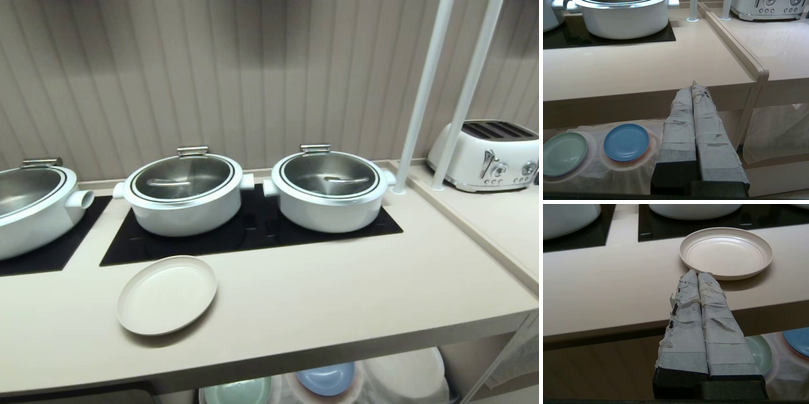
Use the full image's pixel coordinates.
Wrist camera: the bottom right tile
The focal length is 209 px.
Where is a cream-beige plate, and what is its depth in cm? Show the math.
Location: (726, 252)
Endpoints: (679, 253), (773, 253)
Size in the image = 773 − 679 = 94 px
Actual size ≈ 19.2 cm
Distance from the camera = focal length × actual size / size in the image = 209 × 19.2 / 94 = 42.7 cm
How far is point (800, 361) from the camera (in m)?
0.705
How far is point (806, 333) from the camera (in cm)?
77.8
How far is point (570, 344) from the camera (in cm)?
33.4
